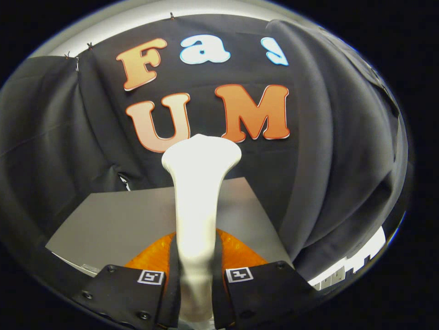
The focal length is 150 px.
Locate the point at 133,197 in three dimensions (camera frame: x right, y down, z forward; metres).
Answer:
(-0.244, 0.108, 0.371)

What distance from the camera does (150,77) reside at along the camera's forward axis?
0.606 meters

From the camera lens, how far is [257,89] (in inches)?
25.48

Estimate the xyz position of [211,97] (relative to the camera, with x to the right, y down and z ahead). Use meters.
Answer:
(-0.029, -0.377, 0.663)

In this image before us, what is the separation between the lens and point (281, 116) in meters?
0.689

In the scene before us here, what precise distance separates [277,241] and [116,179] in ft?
3.498

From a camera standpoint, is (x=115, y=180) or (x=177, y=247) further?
(x=115, y=180)

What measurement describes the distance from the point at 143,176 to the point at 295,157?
0.976 m

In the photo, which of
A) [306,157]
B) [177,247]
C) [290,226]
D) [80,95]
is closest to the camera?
[177,247]

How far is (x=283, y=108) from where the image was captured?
26.39 inches

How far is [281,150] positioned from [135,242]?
788 mm

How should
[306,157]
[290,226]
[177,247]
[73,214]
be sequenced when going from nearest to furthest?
[177,247] < [306,157] < [290,226] < [73,214]

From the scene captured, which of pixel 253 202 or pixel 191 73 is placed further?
pixel 191 73

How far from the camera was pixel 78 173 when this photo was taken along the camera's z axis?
55.4 centimetres

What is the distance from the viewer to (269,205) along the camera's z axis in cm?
92.8

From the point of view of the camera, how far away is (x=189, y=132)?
739mm

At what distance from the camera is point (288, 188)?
0.871m

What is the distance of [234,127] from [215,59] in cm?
43.5

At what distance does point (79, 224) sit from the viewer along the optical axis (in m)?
0.231

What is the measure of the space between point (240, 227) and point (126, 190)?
3.364 feet

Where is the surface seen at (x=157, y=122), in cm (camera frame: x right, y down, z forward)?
(-32.4, -26.2, 72.2)

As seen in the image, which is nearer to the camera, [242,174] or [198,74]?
[198,74]

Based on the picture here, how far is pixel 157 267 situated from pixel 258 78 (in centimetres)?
83.6
